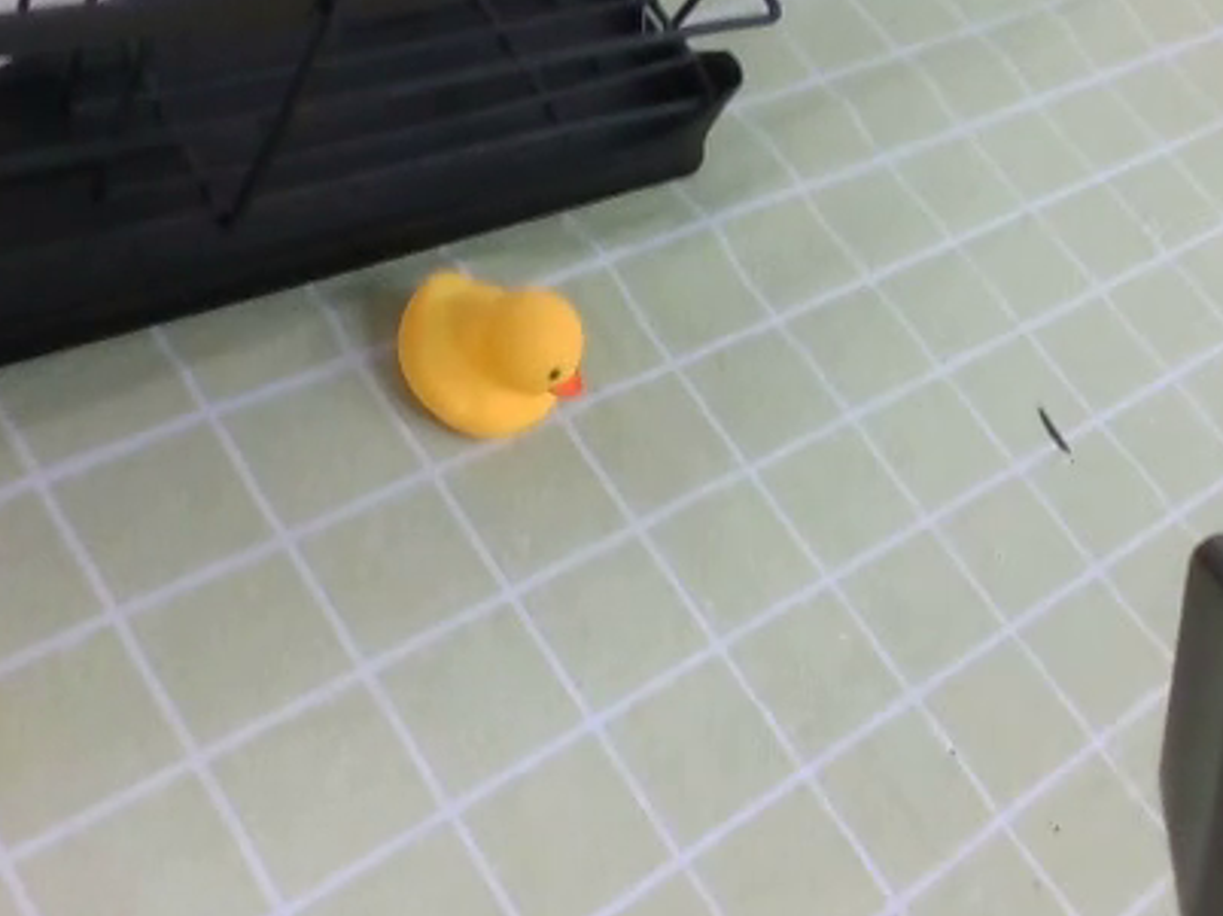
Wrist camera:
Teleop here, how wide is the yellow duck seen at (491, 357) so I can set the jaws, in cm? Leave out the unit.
5.2
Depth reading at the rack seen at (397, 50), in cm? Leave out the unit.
60.2
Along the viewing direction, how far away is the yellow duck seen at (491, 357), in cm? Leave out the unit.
51.3
